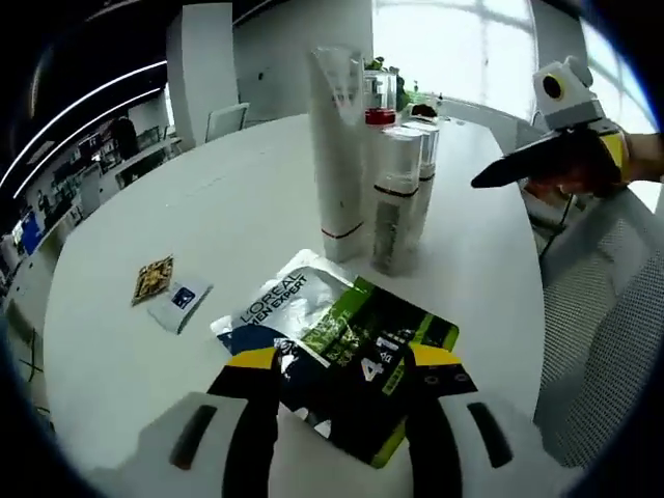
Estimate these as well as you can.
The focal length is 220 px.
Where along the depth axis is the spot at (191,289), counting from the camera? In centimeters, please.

approximately 18.6cm

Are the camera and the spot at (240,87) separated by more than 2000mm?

yes

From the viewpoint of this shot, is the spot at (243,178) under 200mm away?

no

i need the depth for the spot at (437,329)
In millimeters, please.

approximately 146mm

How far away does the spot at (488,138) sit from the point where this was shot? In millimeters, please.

approximately 795mm

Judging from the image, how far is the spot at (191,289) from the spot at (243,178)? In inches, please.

approximately 10.8in

